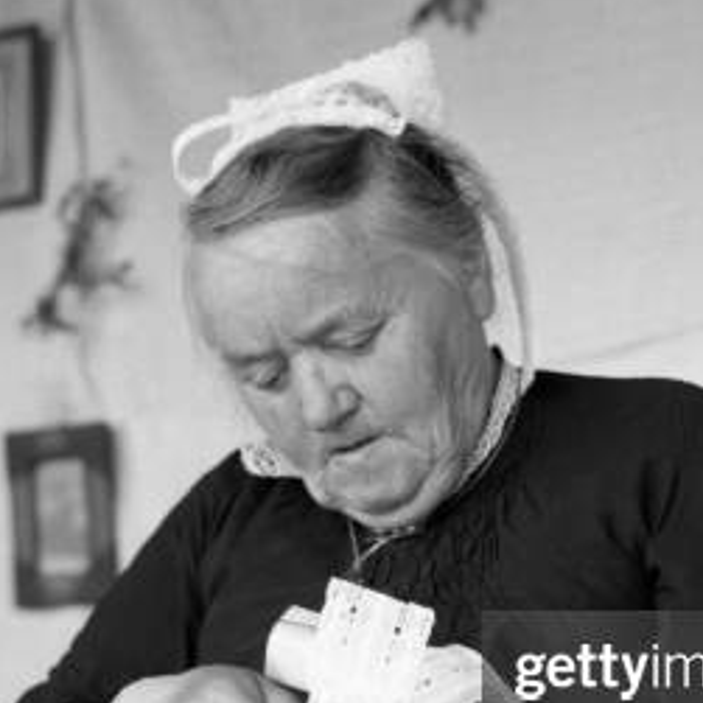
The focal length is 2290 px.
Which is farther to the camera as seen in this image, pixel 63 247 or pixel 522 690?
pixel 63 247

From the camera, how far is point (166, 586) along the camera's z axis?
2475 mm

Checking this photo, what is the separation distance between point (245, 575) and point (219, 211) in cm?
39

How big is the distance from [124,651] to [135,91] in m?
2.08

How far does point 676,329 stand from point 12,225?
1.46m

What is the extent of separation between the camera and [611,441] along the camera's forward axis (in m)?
2.30

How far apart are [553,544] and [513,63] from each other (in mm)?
1772

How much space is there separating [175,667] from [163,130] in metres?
2.03

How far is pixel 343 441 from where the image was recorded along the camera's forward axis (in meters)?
2.29

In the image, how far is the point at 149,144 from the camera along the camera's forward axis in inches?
170

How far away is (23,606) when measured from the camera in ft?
14.4

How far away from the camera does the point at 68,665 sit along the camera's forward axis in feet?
8.15

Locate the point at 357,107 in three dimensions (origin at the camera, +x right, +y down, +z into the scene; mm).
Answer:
(6, -245, 2314)

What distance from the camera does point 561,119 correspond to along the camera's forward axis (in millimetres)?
3825

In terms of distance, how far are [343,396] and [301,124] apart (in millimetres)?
283

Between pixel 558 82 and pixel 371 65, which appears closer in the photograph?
pixel 371 65

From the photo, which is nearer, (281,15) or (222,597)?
(222,597)

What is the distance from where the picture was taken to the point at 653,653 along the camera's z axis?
2.14 metres

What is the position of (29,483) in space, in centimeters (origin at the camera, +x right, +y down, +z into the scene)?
(-62, 25, 440)

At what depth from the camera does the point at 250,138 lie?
7.60 feet

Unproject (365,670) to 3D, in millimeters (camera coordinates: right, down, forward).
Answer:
(11, 246, 1755)
